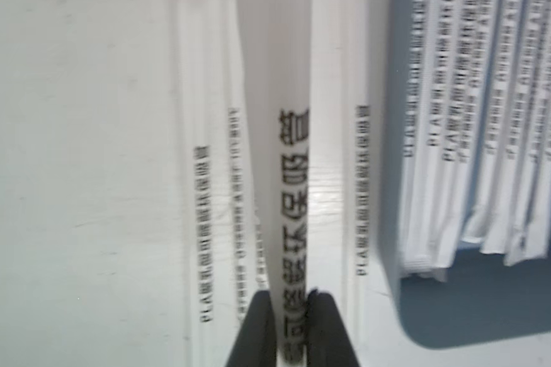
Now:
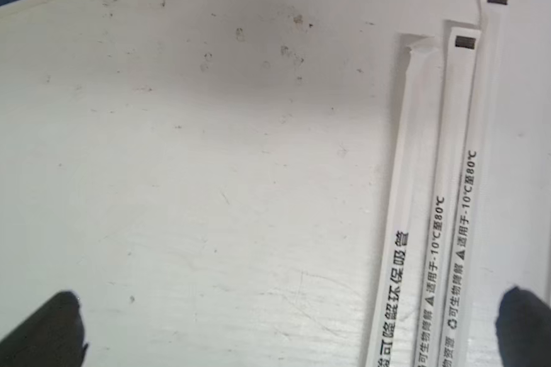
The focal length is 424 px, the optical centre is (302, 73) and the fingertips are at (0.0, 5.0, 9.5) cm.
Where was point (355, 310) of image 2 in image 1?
[173, 219]
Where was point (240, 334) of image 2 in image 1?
[67, 263]
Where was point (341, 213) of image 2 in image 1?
[142, 139]
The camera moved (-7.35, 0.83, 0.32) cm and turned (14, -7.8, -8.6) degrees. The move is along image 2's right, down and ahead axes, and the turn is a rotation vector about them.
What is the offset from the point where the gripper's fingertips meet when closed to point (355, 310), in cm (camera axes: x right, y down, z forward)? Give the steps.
In image 1: (173, 219)
Lens distortion: small
With the camera's turn undone = (173, 219) rotated by (-14, 7.8, 8.6) degrees = (193, 320)
Shift in x = 193 - 355 = -162 px
Pixels from centre = 193 - 302 = -109 px
Depth = (focal length × move right - pixels from centre × move ahead) / shift = (424 × (-7.35) - (-109) × 0.32) / (-162) = (-3116.4 - (-34.88)) / (-162) = -3081.52 / (-162) = 19.0 cm
Right of the camera ≈ 2.4 cm
Down from the camera ≈ 9.9 cm
Offset = (right, down, depth) - fingertips = (2.4, 9.9, 19.0) - (0.0, 5.0, 9.5) = (2.4, 4.9, 9.5) cm
Would the fingertips close on that exact spot? no
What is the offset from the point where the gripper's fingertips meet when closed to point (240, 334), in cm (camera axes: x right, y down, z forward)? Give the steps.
In image 1: (67, 263)
Lens distortion: small
With the camera's turn undone = (67, 263) rotated by (-14, 7.8, 8.6) degrees = (77, 346)
Shift in x = 77 - 240 = -163 px
Pixels from centre = 77 - 302 = -225 px
Depth = (focal length × move right - pixels from centre × move ahead) / shift = (424 × (-7.35) - (-225) × 0.32) / (-163) = (-3116.4 - (-72)) / (-163) = -3044.4 / (-163) = 18.7 cm
Right of the camera ≈ -2.7 cm
Down from the camera ≈ 10.8 cm
Offset = (right, down, depth) - fingertips = (-2.7, 10.8, 18.7) - (0.0, 5.0, 9.5) = (-2.7, 5.8, 9.2) cm
Would the fingertips close on that exact spot? no
